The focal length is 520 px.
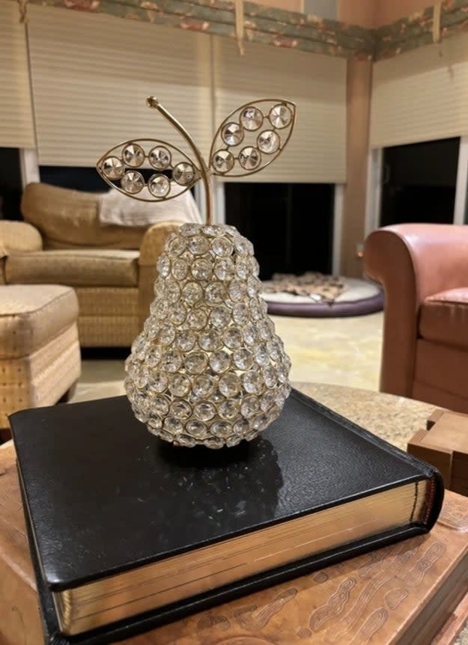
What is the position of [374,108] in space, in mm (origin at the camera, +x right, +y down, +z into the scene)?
(1118, -1713, 4117)

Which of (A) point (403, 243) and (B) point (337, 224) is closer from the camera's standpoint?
(A) point (403, 243)

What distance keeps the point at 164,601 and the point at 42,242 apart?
274 cm

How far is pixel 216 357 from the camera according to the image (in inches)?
20.1

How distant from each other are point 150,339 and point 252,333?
0.11 meters

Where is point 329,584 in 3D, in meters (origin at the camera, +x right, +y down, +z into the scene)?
(0.08, 0.23, 0.45)

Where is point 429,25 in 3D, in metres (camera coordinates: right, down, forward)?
(1.34, -2.04, 3.54)

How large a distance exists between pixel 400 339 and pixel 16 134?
108 inches

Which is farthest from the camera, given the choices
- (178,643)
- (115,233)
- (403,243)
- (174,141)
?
(174,141)

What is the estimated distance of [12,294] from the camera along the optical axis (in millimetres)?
1573

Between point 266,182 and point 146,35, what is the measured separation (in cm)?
137

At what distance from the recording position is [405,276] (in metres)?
1.56

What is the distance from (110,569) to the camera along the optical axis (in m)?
0.38

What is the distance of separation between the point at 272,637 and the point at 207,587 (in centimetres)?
6

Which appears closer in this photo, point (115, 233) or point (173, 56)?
point (115, 233)

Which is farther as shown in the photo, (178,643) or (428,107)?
(428,107)

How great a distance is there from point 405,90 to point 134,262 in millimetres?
2699

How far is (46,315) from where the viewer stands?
4.93 feet

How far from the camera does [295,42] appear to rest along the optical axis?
3.77 meters

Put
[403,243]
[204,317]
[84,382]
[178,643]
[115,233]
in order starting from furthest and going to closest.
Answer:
1. [115,233]
2. [84,382]
3. [403,243]
4. [204,317]
5. [178,643]

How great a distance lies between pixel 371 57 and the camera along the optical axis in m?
4.06

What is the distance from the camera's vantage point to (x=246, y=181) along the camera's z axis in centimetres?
417

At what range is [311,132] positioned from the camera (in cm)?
408
